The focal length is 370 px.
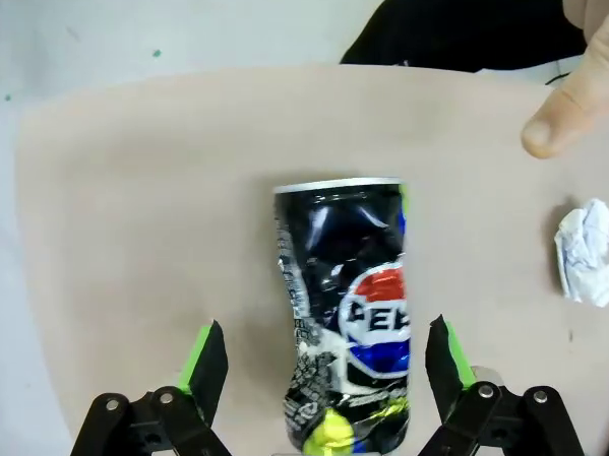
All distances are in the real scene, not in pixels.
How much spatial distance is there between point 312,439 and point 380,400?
0.104 ft

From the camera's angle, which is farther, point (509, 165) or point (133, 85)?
point (509, 165)

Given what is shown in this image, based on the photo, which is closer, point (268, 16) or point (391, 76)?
point (391, 76)

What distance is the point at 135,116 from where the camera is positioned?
0.487 ft

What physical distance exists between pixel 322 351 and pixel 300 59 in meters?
1.06

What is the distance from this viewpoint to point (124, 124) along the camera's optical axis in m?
0.15

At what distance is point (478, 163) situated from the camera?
18.0cm

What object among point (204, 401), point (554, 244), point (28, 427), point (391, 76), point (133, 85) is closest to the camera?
point (204, 401)

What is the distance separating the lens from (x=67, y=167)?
143 millimetres

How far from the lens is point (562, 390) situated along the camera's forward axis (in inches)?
8.09

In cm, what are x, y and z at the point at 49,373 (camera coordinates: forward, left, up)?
(14.4, 12.8, -7.2)

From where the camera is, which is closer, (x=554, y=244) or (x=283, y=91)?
(x=283, y=91)

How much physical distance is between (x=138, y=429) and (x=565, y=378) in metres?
0.27

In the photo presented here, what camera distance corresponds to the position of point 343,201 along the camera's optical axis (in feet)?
0.41

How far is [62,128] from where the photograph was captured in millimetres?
142

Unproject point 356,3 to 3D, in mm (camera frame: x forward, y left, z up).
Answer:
(1055, -171, 742)

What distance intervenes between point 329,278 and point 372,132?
79 millimetres

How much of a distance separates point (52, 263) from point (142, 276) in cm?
4.7

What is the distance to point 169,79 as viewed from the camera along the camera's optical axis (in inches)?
5.91

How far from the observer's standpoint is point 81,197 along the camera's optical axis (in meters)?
0.15

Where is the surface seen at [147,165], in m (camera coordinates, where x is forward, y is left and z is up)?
(0.151, 0.069, 0.028)

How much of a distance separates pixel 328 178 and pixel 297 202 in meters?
0.04

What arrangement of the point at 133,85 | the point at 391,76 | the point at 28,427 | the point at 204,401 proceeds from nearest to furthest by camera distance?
the point at 204,401 → the point at 133,85 → the point at 391,76 → the point at 28,427
